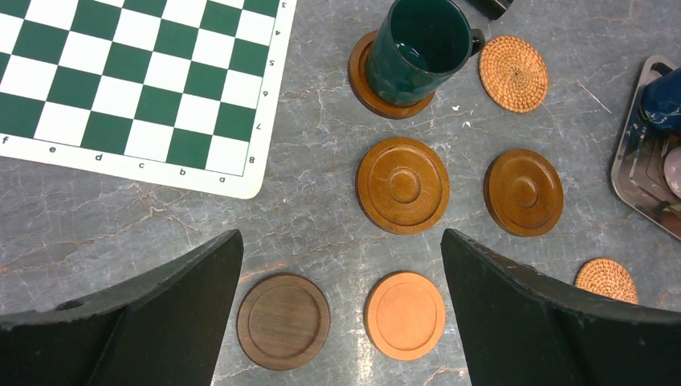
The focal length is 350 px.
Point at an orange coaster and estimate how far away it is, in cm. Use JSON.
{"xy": [405, 305], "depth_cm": 36.7}
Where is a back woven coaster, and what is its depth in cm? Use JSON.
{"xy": [514, 72], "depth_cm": 45.6}
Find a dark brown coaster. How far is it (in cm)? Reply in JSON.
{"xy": [284, 317], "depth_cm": 33.5}
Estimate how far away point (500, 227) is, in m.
0.42
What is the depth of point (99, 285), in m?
0.30
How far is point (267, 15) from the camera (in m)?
0.39
